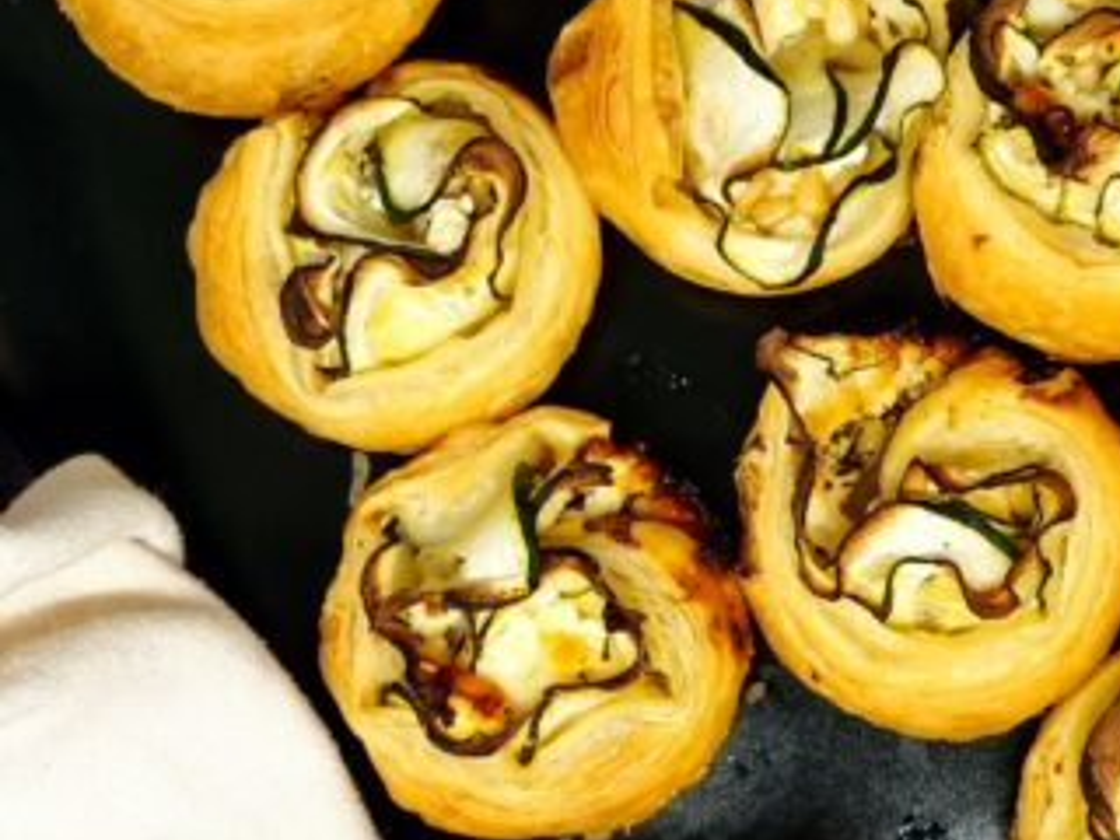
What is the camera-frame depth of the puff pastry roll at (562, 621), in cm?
25.9
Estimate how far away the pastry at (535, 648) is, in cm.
25.9
